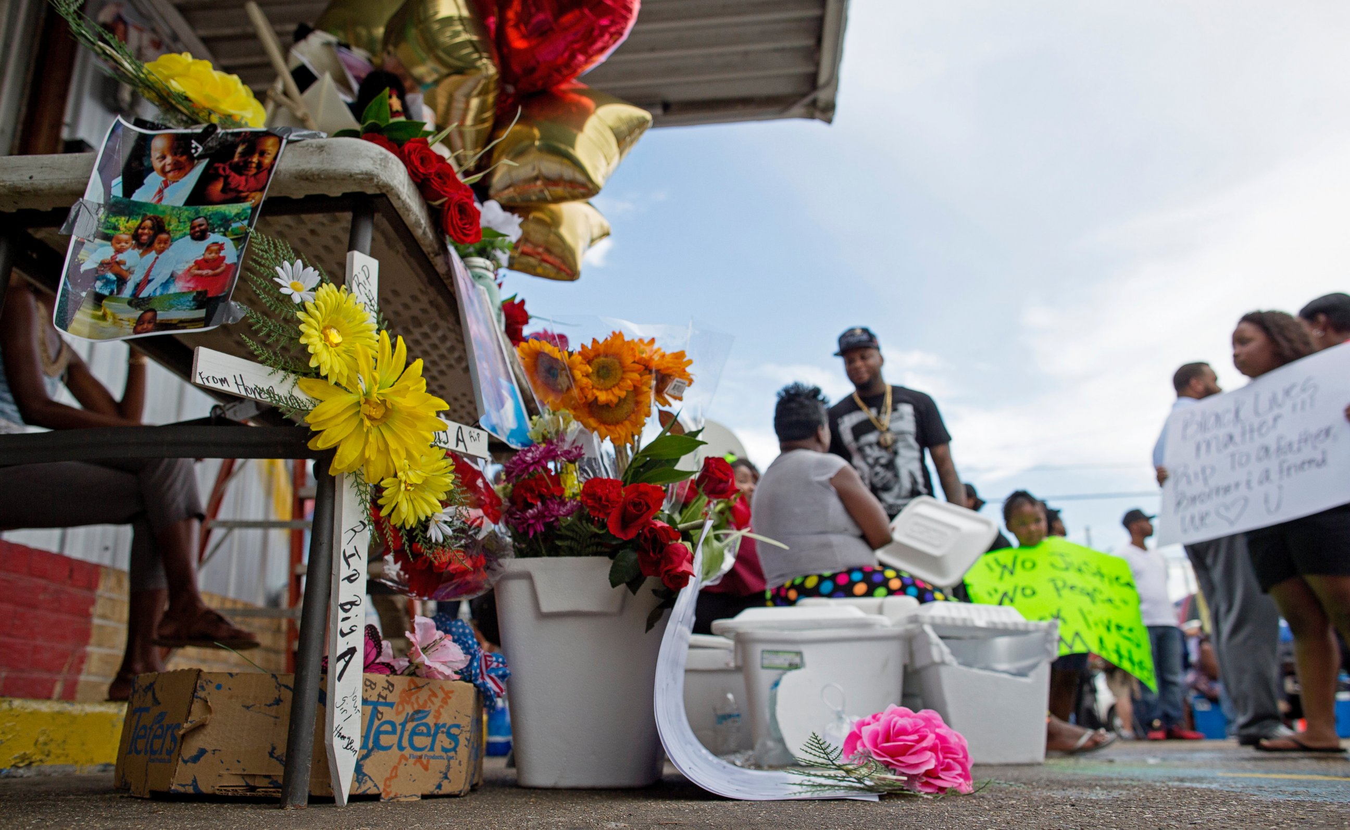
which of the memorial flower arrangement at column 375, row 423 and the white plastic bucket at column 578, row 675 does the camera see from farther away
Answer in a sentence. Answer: In this photo, of the memorial flower arrangement at column 375, row 423 and the white plastic bucket at column 578, row 675, the more distant one is the white plastic bucket.
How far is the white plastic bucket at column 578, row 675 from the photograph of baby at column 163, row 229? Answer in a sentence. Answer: The white plastic bucket at column 578, row 675 and the photograph of baby at column 163, row 229 are 0.82 meters apart.
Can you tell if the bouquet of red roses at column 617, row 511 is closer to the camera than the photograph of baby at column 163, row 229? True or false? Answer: false
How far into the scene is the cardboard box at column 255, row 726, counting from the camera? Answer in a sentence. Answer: The camera is separated from the cardboard box at column 255, row 726 by 1.25 meters.
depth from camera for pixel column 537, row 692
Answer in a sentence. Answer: Measured from the camera, pixel column 537, row 692 is 1.53 meters away.
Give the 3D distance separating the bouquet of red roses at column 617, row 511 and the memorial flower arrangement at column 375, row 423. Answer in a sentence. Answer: The real-world distance between the bouquet of red roses at column 617, row 511 and the memorial flower arrangement at column 375, row 423 is approximately 0.39 meters.
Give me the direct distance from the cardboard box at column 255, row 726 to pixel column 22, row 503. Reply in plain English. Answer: Straight-line distance, the cardboard box at column 255, row 726 to pixel column 22, row 503: 0.97 meters.
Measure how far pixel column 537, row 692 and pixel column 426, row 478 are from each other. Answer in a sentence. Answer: The actual distance between pixel column 537, row 692 and pixel column 426, row 478 is close to 0.44 meters.
